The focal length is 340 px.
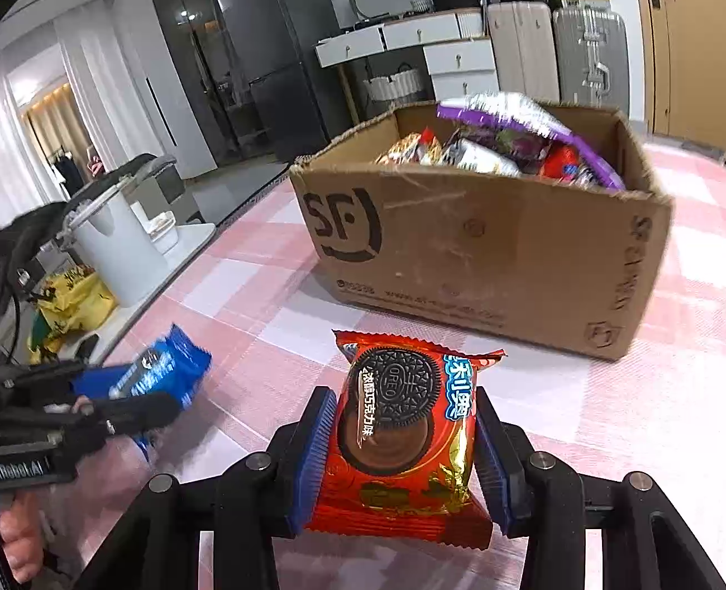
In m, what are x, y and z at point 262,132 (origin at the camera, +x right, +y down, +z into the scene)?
(-0.793, -1.239, 2.343)

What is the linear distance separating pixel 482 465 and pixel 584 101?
68.60 inches

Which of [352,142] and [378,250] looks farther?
[352,142]

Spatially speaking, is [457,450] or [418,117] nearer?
[457,450]

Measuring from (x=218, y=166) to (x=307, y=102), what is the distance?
130.4 cm

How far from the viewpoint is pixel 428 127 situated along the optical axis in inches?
10.52

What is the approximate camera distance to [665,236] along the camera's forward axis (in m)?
0.09

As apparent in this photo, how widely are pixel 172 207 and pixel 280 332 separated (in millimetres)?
1707

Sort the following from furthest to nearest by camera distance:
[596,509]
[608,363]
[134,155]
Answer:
[134,155]
[608,363]
[596,509]

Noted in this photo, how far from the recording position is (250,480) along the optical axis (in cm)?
6.8

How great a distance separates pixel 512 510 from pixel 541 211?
10.4 cm

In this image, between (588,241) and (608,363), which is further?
(608,363)

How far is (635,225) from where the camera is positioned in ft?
0.31

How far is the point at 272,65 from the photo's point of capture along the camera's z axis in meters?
1.75

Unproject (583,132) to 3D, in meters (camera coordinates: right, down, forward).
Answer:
(0.158, -0.124, 0.194)

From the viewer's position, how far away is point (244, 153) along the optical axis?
2.56 m

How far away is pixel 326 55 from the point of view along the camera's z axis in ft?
5.21

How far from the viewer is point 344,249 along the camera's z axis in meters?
0.20

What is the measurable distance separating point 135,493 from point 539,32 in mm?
1847

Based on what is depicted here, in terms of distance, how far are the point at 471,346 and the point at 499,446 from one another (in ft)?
0.38

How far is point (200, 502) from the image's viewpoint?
2.56 inches

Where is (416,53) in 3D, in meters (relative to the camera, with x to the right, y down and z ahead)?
(0.272, -1.434, 1.649)

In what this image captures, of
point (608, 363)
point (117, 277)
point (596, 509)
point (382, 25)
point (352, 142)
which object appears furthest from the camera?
point (382, 25)
